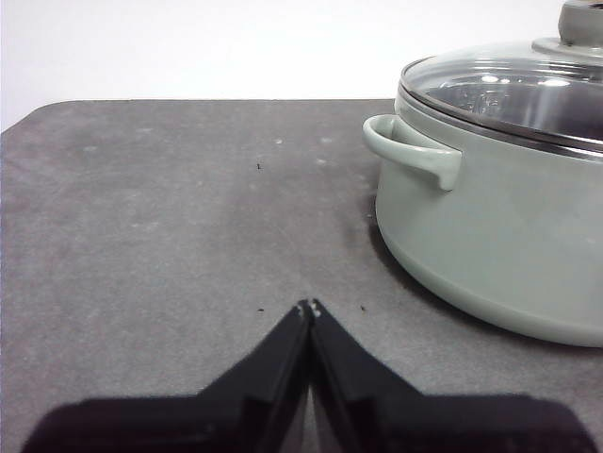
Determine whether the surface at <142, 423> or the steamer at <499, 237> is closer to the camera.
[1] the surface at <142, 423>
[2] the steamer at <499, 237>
1

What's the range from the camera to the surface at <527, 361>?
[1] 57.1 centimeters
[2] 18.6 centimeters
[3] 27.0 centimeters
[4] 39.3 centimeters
3

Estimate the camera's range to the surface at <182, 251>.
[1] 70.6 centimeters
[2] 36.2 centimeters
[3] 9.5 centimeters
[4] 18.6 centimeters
2

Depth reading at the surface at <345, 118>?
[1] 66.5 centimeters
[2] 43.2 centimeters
1

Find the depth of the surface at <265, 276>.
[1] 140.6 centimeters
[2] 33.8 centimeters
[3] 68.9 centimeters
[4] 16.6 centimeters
2

